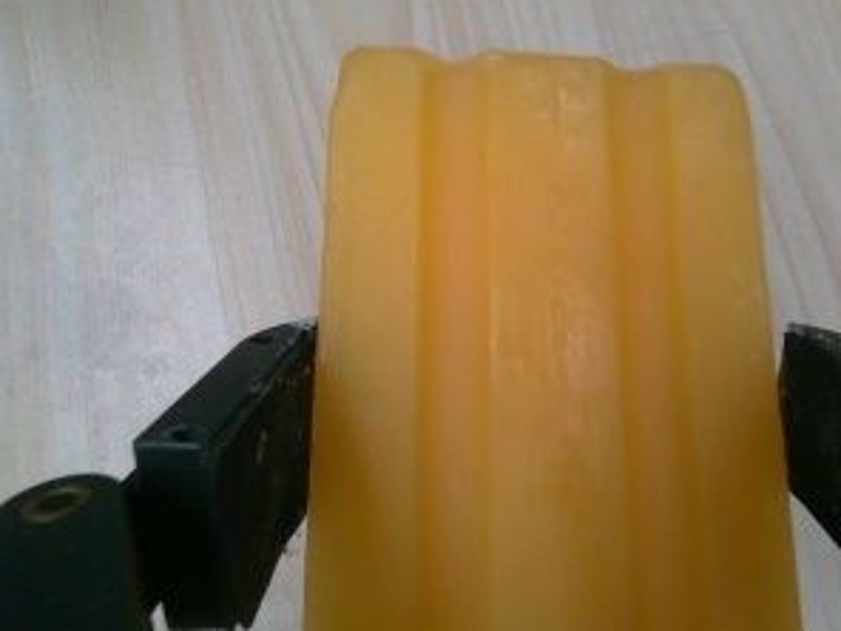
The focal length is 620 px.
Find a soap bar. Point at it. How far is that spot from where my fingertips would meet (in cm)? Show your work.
Where the fingertips would meet: at (536, 345), depth ≈ 11.2 cm
Soap bar: at (549, 501), depth ≈ 7.4 cm
Ahead = object depth − fingertip depth = 7.4 − 11.2 = -3.8 cm
Right of the fingertips ≈ -0.1 cm
Down from the fingertips ≈ 1.7 cm
Total distance = √(ahead² + right² + down²) = √((-3.8)² + (-0.1)² + 1.7²) = 4.2 cm
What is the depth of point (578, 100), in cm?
8.4
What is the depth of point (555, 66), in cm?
8.6
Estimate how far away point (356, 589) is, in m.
0.07
